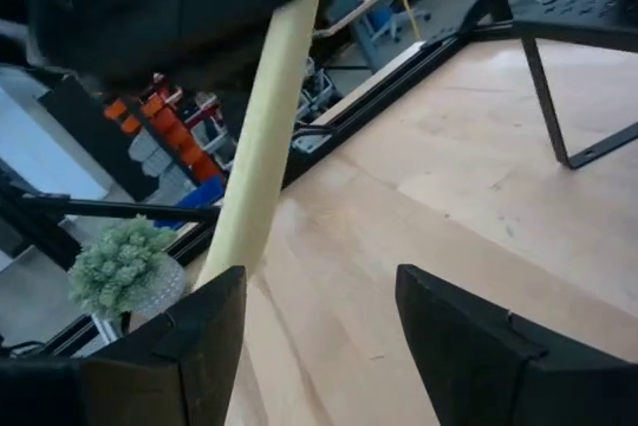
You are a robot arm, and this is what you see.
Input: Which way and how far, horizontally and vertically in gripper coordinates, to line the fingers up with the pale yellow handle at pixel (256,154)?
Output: 1.8 centimeters left, 3.4 centimeters up
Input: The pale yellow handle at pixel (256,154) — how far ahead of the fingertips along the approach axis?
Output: 1.2 centimeters
